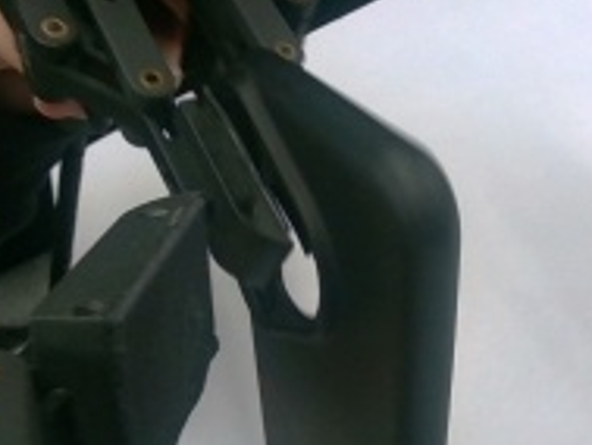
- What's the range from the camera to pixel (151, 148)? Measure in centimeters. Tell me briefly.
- Depth: 16.3 cm.
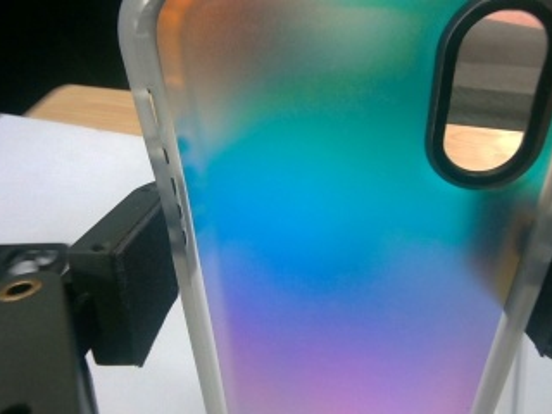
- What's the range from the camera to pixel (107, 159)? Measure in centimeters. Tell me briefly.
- Depth: 44.2 cm.
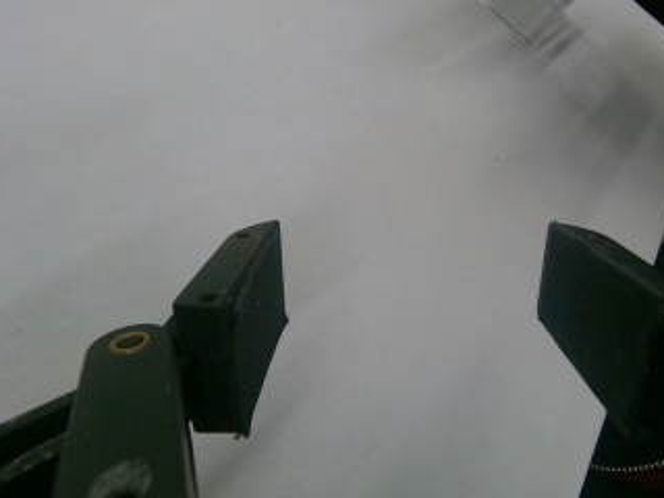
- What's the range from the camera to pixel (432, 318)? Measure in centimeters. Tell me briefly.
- Depth: 18.9 cm.
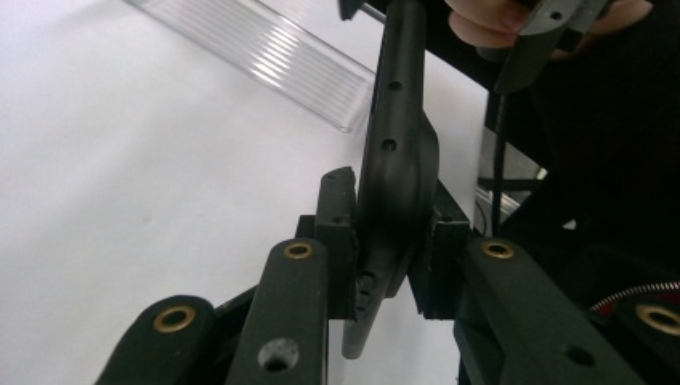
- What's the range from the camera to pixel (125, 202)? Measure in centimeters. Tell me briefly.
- Depth: 22.6 cm.
